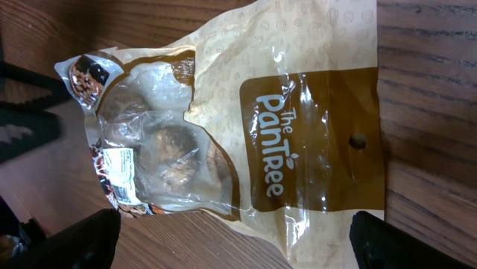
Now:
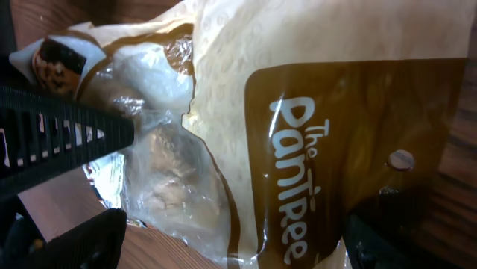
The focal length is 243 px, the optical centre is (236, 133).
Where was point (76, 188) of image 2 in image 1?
[57, 169]
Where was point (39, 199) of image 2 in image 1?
[17, 183]
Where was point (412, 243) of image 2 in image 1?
on the gripper
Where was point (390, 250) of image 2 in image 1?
on the gripper
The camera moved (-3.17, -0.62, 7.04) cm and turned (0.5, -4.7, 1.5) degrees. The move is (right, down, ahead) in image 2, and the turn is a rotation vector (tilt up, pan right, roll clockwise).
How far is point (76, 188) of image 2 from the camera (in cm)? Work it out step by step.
Match in image 1: (57, 169)
Lens distortion: small
Without the rotation = (57, 169) rotated by (-0.5, 4.7, -1.5) degrees = (87, 173)
Shift in y = 173 - 188 = -15 px
Pixels from centre = 173 - 133 = 40 px
Depth = (focal length * move down - pixels from centre * move ahead) / shift = (243 * (-0.62) - 40 * 7.04) / (-15) = (-150.66 - 281.6) / (-15) = -432.26 / (-15) = 28.8 cm
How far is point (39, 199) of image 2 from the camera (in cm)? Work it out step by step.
Match in image 1: (17, 183)
Lens distortion: small
Without the rotation = (17, 183) rotated by (-0.5, 4.7, -1.5) degrees = (52, 187)
Shift in x = 52 - 39 = 13 px
Pixels from centre = 52 - 236 = -184 px
Depth = (focal length * move right - pixels from centre * move ahead) / shift = (243 * (-3.17) - (-184) * 7.04) / 13 = (-770.31 - (-1295.36)) / 13 = 525.05 / 13 = 40.4 cm
